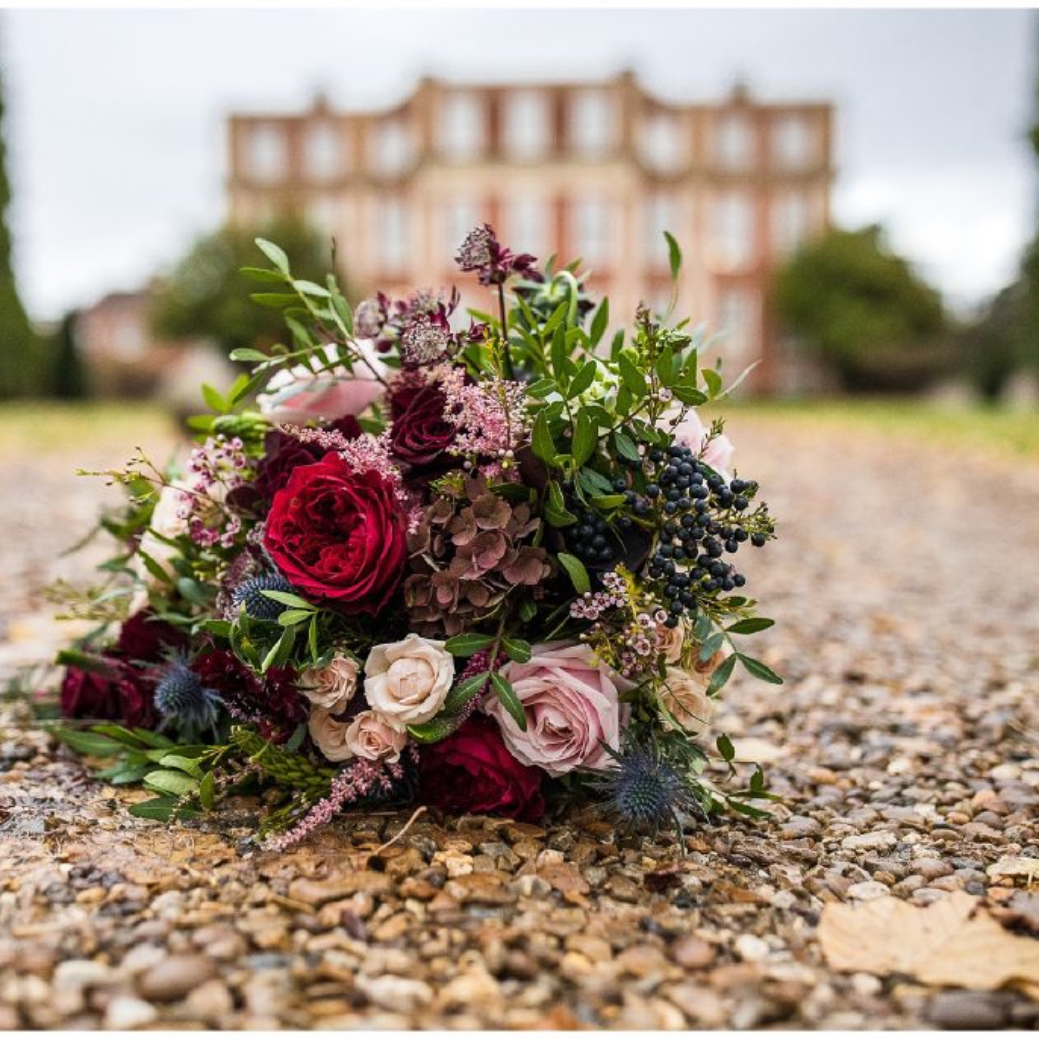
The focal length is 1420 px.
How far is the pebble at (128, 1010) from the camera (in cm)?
63.3
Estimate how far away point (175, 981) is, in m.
0.652
